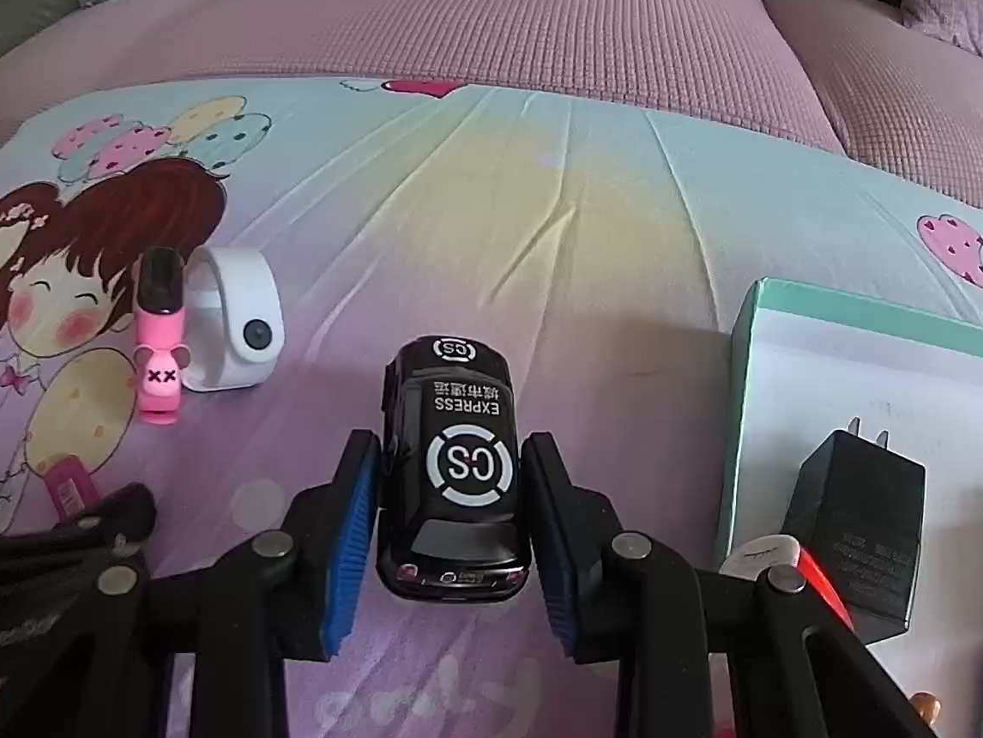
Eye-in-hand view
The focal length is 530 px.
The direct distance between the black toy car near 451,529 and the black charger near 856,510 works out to 10.6 cm.
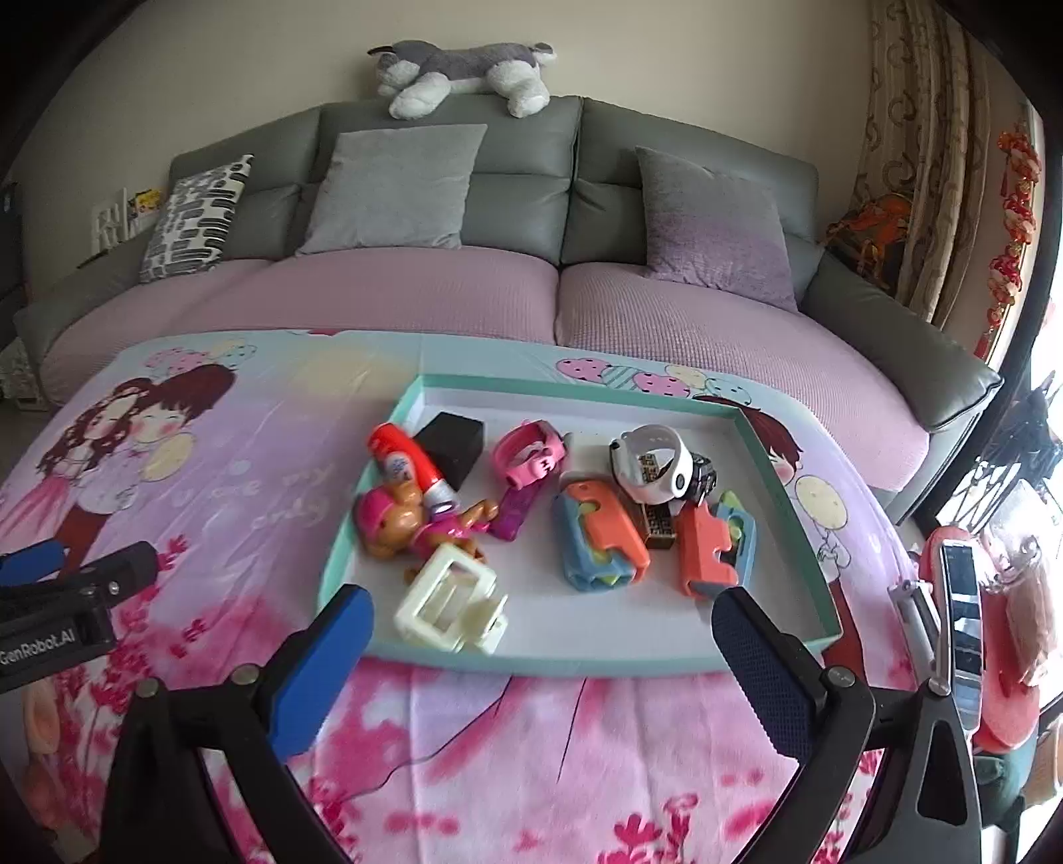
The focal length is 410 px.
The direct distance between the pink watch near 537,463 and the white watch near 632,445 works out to 6.3 cm.
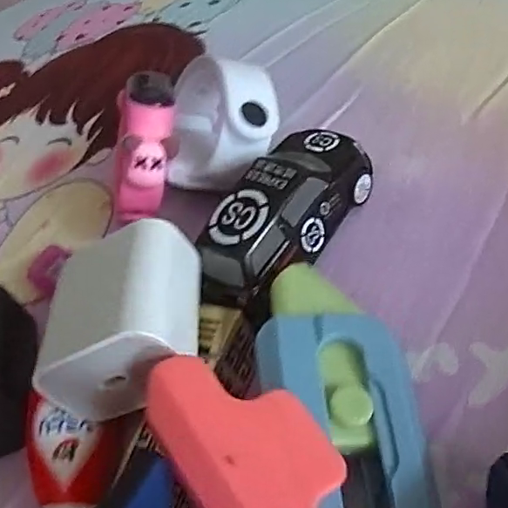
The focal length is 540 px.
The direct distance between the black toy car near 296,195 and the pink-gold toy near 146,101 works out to 6.5 cm.
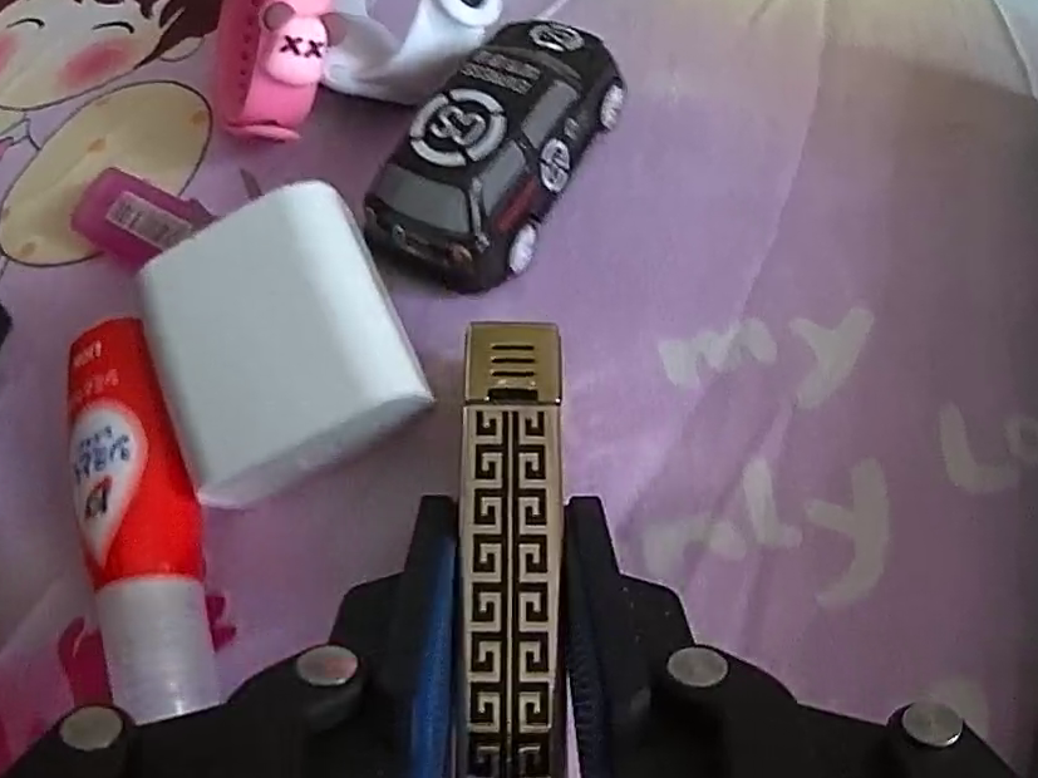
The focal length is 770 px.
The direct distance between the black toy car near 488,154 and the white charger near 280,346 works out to 5.4 cm.
